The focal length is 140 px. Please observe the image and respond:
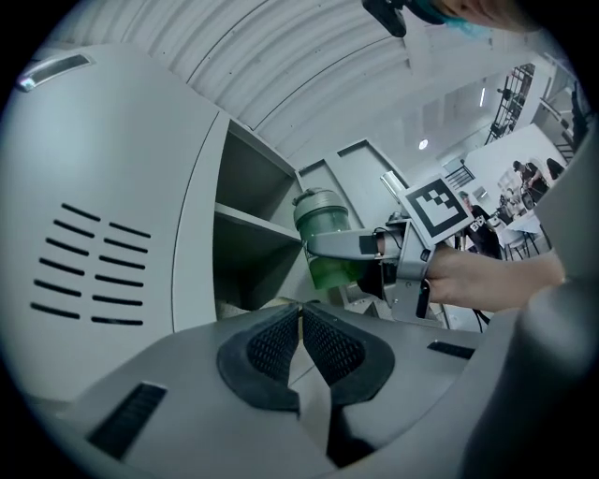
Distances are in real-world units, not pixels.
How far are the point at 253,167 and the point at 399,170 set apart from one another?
40.3cm

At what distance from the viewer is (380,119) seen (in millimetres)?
1139

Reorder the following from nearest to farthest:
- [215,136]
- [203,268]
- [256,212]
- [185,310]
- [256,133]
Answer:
[185,310] → [203,268] → [215,136] → [256,212] → [256,133]

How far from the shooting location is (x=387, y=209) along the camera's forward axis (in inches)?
11.91

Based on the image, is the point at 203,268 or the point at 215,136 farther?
the point at 215,136

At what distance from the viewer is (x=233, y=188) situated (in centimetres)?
42.4

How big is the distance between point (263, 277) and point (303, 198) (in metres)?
0.335

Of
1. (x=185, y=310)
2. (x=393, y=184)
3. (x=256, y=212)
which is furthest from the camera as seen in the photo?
(x=256, y=212)

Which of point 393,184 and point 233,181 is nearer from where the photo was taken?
point 393,184

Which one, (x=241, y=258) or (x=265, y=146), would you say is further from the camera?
(x=241, y=258)

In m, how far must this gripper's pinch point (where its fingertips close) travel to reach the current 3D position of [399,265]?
0.091

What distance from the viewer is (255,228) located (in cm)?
25.8

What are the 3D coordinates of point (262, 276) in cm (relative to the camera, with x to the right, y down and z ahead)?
(-12.5, 13.2, 45.5)

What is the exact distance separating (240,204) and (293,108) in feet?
4.045

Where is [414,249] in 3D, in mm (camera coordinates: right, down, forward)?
(108, 12, 112)

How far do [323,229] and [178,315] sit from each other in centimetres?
17.1

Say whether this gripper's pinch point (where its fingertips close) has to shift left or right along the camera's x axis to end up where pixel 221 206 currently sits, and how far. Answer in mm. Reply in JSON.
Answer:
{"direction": "left", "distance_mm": 130}

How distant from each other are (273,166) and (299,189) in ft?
0.348

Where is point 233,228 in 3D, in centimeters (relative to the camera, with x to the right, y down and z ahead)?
(-12.0, -1.5, 24.2)

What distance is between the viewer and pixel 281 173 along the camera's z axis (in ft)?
1.417

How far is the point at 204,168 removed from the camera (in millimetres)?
137

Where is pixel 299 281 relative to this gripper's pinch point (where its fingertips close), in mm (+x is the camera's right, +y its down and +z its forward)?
(-8, 64, 255)

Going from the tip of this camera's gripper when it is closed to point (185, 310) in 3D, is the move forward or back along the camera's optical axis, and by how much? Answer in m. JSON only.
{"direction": "back", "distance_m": 0.038}

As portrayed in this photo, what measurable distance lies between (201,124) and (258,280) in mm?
445

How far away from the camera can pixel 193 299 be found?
3.12 inches

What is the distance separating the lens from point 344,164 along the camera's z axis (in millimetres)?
391

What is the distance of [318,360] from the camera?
8.5cm
